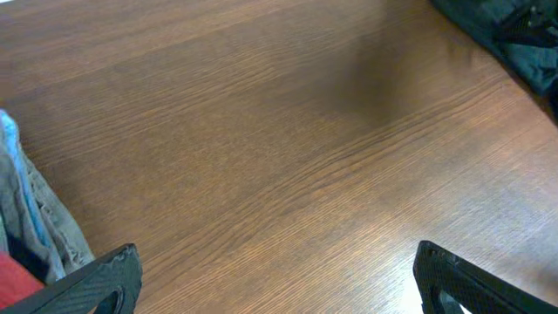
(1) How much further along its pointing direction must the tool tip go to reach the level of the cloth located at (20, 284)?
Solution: Roughly 0.077 metres ahead of the tips.
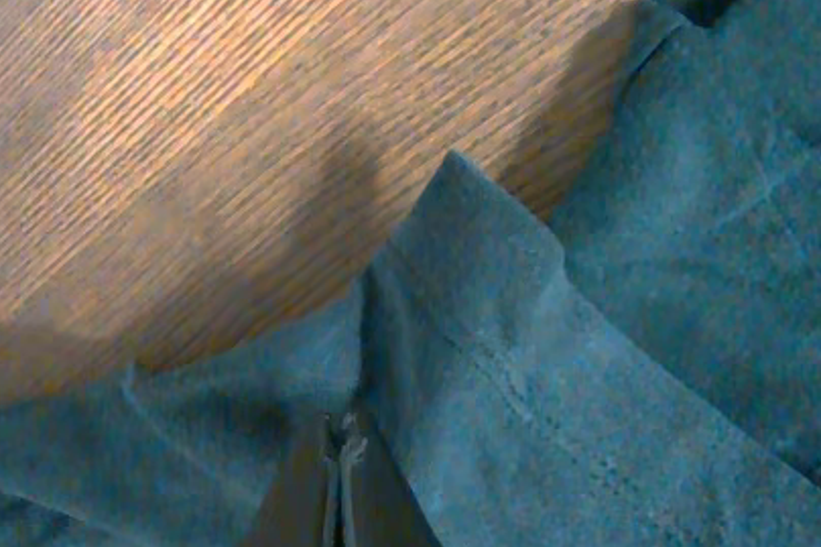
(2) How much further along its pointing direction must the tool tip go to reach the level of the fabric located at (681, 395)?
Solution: Roughly 0.036 metres ahead of the tips.
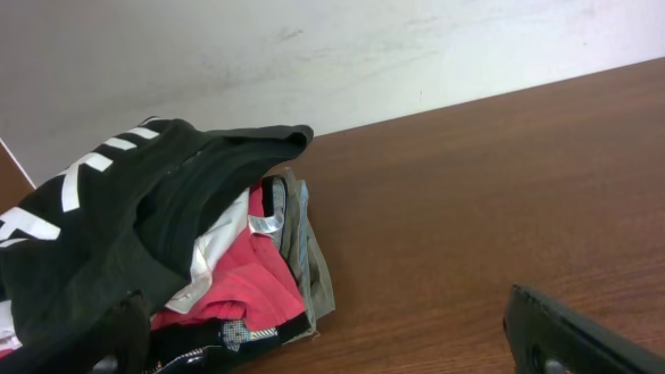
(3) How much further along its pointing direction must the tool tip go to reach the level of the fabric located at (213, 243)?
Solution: Roughly 0.148 metres ahead of the tips.
